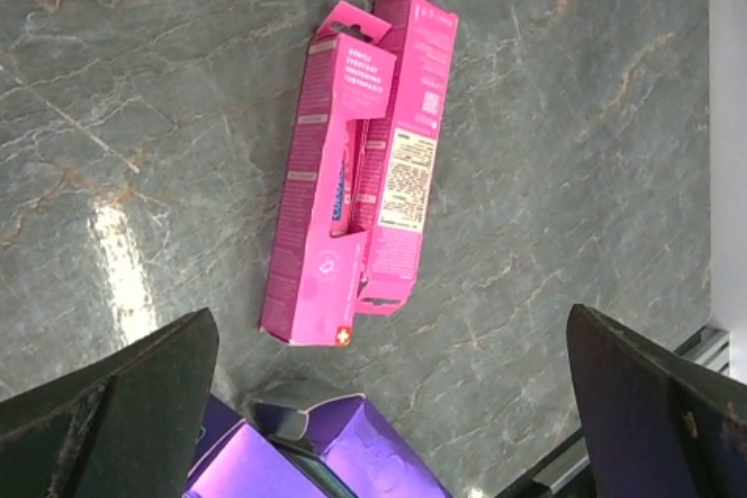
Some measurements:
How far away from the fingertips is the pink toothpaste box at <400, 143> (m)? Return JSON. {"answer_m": 0.203}
